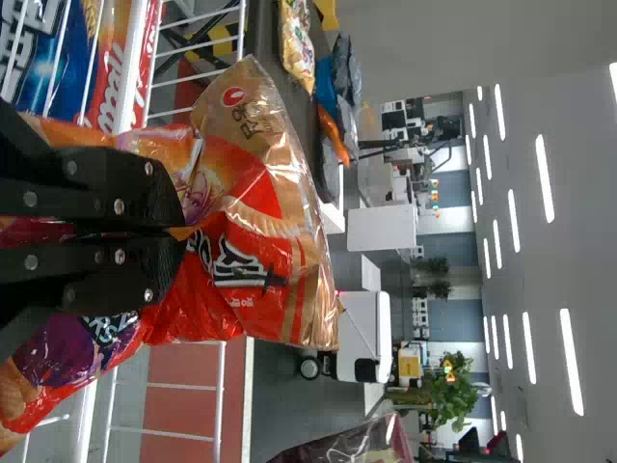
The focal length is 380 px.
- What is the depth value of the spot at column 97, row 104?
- 11.2 in
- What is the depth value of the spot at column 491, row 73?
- 77.2 in
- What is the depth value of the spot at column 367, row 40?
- 72.2 in
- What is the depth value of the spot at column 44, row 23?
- 10.7 in
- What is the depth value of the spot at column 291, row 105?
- 46.0 in
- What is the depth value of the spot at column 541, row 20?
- 66.0 in
